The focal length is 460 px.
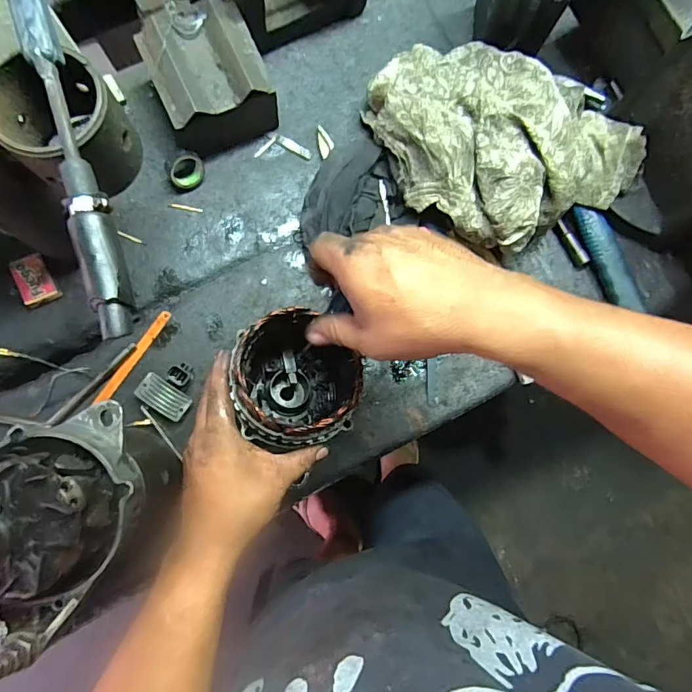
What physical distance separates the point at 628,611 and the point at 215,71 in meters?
1.802

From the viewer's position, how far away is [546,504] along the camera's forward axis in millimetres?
1412

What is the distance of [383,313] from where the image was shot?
0.290 meters

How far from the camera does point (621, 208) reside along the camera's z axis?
1.833ft

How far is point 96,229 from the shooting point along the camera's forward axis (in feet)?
1.040

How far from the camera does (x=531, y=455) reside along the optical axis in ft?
4.472

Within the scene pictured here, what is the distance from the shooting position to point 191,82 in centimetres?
50.3

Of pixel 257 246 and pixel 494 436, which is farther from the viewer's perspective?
pixel 494 436

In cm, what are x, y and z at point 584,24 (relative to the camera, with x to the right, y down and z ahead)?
(29.0, -39.1, 55.6)

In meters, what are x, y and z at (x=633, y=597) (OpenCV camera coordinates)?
(0.904, 0.790, 1.439)

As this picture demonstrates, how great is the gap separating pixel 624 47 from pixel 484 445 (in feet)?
3.494

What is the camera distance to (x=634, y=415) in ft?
0.841

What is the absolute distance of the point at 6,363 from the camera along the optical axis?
55.7 cm

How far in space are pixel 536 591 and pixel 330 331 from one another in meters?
1.397

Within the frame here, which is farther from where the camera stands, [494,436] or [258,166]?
[494,436]

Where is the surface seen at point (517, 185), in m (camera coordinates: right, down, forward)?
(0.176, -0.165, 0.469)

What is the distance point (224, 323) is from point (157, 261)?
11.0 cm

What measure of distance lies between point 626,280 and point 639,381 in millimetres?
375

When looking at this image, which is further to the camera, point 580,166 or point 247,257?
point 247,257

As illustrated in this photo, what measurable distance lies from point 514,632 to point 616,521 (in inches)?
55.09

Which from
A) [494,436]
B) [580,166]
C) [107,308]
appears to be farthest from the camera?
[494,436]

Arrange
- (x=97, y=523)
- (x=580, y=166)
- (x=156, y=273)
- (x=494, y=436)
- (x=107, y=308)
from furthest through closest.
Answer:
(x=494, y=436), (x=156, y=273), (x=580, y=166), (x=97, y=523), (x=107, y=308)

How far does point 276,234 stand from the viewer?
0.571 meters
